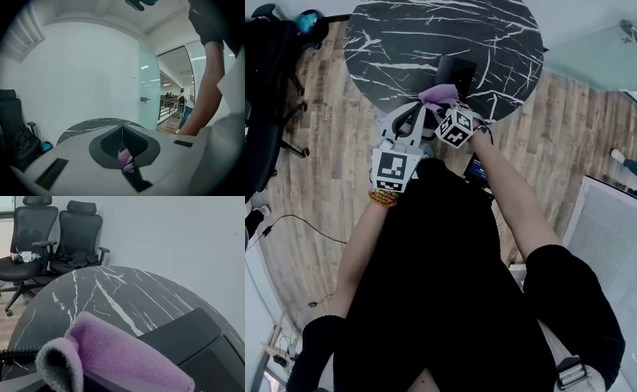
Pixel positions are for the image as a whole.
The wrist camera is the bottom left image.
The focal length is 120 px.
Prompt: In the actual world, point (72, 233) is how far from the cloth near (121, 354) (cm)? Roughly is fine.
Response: ~152 centimetres.

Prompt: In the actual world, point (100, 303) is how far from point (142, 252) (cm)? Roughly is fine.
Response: ~86 centimetres.

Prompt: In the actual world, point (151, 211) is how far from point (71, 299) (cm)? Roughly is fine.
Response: ~99 centimetres.

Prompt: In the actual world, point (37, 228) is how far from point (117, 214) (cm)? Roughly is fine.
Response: ~84 centimetres.

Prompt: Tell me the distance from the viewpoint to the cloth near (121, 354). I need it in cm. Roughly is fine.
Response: ~11 centimetres.

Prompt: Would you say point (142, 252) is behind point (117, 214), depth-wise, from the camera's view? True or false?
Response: False.

